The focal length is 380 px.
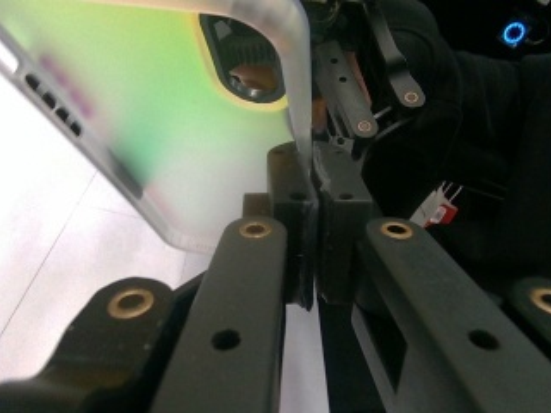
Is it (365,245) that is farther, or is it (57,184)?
(57,184)

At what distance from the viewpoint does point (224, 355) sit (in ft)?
0.169

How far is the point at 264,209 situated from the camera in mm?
98

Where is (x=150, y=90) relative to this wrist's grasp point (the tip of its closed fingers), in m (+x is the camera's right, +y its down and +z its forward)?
(-0.050, -0.037, 0.026)

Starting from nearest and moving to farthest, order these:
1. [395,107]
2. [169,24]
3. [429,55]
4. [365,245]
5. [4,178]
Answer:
[365,245] < [169,24] < [395,107] < [429,55] < [4,178]

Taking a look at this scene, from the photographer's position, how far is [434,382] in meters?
0.053

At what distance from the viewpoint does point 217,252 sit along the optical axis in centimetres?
7.4

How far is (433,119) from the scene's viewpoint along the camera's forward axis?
0.274m

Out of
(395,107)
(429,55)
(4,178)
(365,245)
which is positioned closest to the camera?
(365,245)

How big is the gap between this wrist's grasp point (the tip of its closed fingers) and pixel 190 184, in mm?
73

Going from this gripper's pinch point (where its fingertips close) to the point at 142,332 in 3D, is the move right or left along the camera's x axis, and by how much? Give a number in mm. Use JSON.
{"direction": "left", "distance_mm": 26}

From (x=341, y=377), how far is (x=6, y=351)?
0.683 feet

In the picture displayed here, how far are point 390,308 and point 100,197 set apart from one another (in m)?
0.297

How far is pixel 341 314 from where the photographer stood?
1.002 feet

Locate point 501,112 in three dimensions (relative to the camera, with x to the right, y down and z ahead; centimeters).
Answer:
(19.5, -8.1, 31.8)

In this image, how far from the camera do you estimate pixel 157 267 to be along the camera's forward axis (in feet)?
0.917

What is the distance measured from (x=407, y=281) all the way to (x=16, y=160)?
1.137ft

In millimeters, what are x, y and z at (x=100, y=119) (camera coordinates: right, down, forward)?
(-66, -33, 140)

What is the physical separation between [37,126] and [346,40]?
314 millimetres

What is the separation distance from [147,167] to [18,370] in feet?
0.473

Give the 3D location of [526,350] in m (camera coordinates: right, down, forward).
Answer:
(0.035, 0.020, 0.051)

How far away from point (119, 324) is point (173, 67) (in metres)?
0.097

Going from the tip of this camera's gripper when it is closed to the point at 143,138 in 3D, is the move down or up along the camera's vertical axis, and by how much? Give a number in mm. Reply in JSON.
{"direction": "up", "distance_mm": 22}

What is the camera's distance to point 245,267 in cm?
6.9

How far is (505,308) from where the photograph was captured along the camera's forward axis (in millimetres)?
63

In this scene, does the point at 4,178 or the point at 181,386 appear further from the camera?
the point at 4,178
